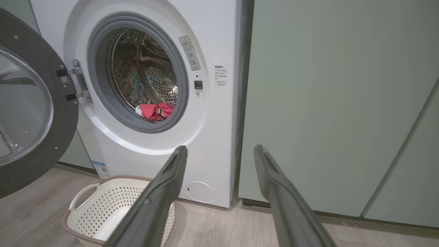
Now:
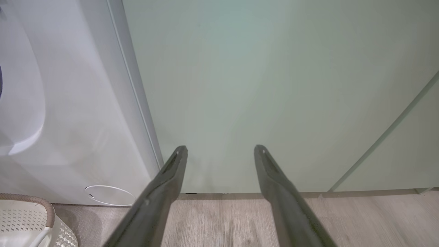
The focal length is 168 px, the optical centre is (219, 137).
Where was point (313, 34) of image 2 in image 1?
[328, 110]
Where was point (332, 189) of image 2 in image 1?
[363, 215]
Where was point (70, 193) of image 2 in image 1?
hidden
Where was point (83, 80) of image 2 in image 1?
[222, 123]
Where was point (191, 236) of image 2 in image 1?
[248, 231]
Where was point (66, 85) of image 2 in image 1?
[213, 124]
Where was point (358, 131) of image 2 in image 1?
[369, 163]
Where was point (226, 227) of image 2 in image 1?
[274, 231]
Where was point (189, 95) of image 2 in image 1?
[265, 133]
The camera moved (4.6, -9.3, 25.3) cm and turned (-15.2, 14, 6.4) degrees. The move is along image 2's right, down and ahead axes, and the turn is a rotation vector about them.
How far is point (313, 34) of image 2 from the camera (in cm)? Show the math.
Same point in image 1: (328, 110)
Lens distortion: small
Corrected for the turn = (328, 110) rotated by (15.2, -14, -6.4) degrees = (277, 57)
Shift in x = 277 − 313 = -36 px
Pixels from centre = 277 − 219 = 58 px
Depth = (focal length × move right − pixels from centre × move ahead) ÷ shift = (168 × 4.6 − 58 × 25.3) ÷ (-36) = (772.8 − 1467.4) ÷ (-36) = -694.6 ÷ (-36) = 19.3 cm
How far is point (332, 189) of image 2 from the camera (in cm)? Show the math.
Same point in image 1: (363, 215)
Lens distortion: too large to triangulate
Depth ≈ 45.8 cm
